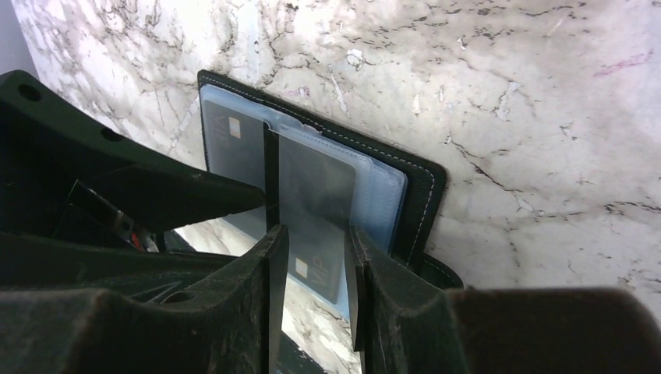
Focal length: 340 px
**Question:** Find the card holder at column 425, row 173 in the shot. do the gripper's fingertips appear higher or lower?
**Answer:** lower

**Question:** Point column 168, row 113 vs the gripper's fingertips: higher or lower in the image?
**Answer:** higher

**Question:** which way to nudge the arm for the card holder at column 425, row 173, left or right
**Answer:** right

